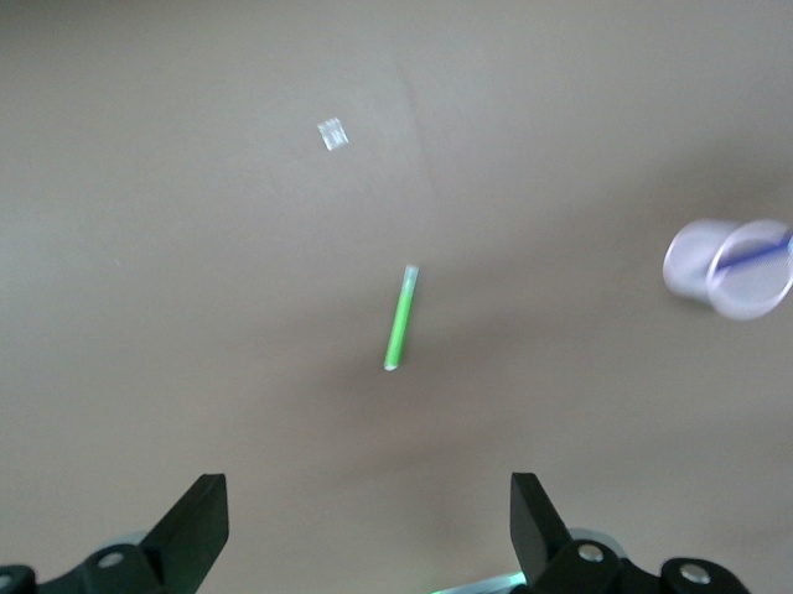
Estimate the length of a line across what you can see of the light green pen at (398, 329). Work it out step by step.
True size ~ 13.4 cm
Opposite edges: (390, 370), (413, 266)
Apparent size = sqrt((413 - 390)**2 + (370 - 266)**2) = 107 px
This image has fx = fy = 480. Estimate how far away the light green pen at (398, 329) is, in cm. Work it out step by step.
Depth = focal length * true size / apparent size = 480 * 13.4 / 107 = 60.1 cm
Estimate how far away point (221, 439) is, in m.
0.635
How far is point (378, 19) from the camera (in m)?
0.519
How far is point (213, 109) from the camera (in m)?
0.540
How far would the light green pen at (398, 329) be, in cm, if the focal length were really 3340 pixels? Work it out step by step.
Depth = focal length * true size / apparent size = 3340 * 13.4 / 107 = 418.3 cm
